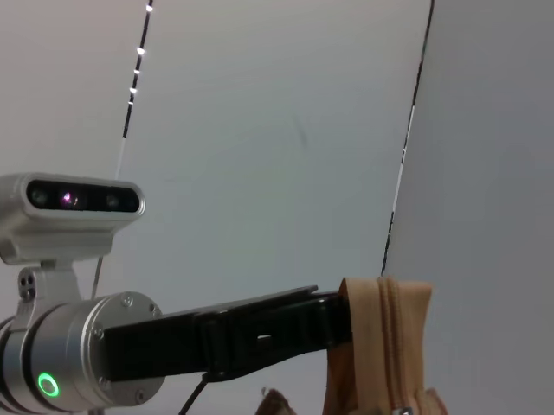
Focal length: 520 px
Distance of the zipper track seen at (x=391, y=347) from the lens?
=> Roughly 195 mm.
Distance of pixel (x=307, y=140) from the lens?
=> Roughly 740 mm.
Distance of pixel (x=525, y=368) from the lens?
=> Roughly 584 mm.
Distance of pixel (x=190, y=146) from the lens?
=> Roughly 703 mm.
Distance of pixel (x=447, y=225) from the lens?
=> Roughly 704 mm.
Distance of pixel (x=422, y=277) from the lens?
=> Roughly 727 mm.
